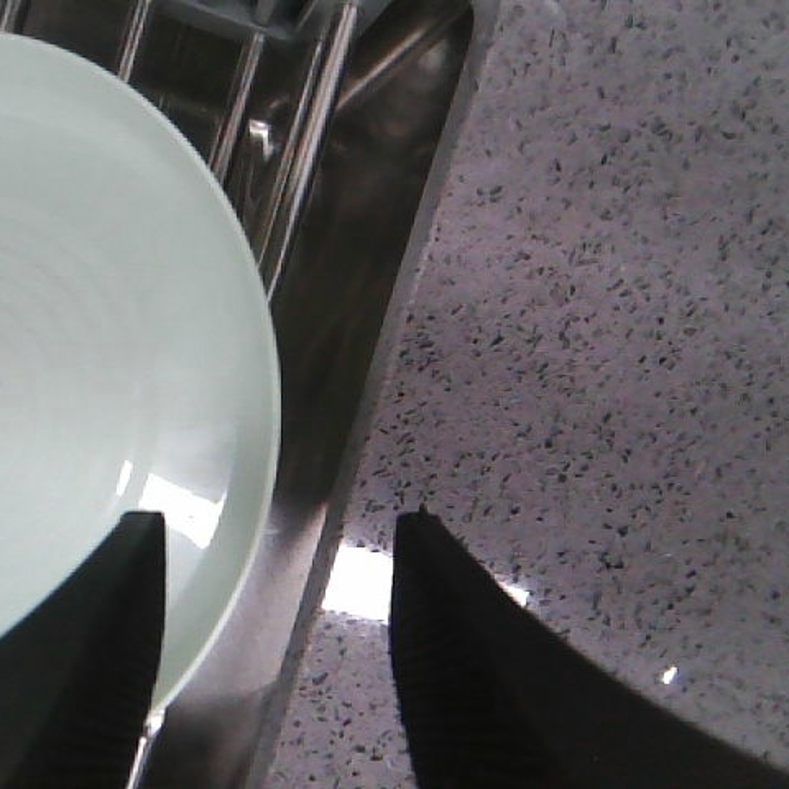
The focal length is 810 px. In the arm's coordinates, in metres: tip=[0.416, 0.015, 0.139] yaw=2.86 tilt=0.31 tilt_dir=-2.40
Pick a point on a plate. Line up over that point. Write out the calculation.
Plate: at (17, 344)
Spot straight below the gripper: (232, 467)
Gap right in the picture ~ -0.052 m
Gap up in the picture ~ 0.025 m
Picture right, in the arm's axes = (cos(yaw), sin(yaw)) = (cos(2.86), sin(2.86)) = (-0.961, 0.278)
Picture up, in the arm's axes = (-sin(yaw), cos(yaw)) = (-0.278, -0.961)
Move = gap right * picture right + gap up * picture up = -0.052 * (-0.961, 0.278) + 0.025 * (-0.278, -0.961) = (0.043, -0.038) m
Target = tip + move = (0.416, 0.015) + (0.043, -0.038) = (0.459, -0.023) m
Length of the move = sqrt(0.043**2 + (-0.038)**2) = 0.057 m
Lined up already (within 0.02 m)? 0.057 >= 0.02, so no
